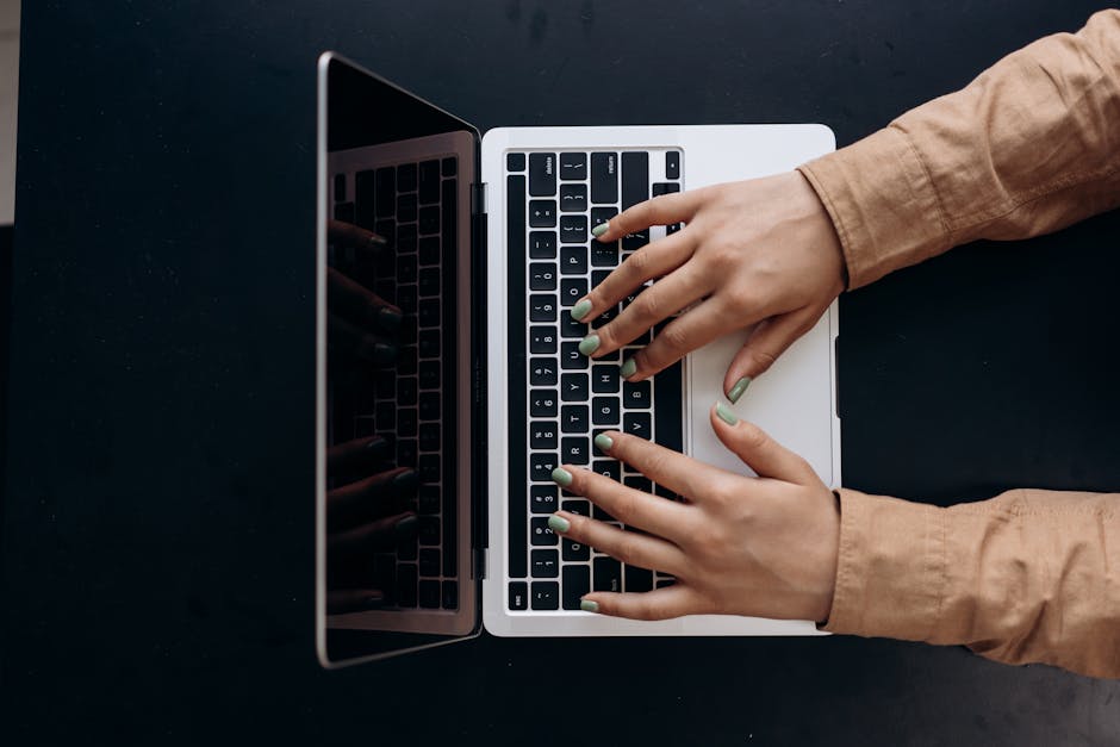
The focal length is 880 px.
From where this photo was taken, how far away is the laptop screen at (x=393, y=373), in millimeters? From the lens, the laptop screen at (x=393, y=373) is about 470 millimeters away.
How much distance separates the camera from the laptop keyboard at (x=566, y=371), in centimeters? From where the picture was taken, the laptop keyboard at (x=566, y=371) is about 51.9 centimeters away.
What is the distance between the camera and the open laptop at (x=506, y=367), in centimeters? The range from the camera to the open laptop at (x=506, y=367) is 51.9 centimeters.
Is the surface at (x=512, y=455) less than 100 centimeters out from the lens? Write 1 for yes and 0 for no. 1
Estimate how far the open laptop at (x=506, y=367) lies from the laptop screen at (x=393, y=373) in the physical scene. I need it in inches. The laptop screen at (x=393, y=373) and the open laptop at (x=506, y=367) are 3.0 inches apart.
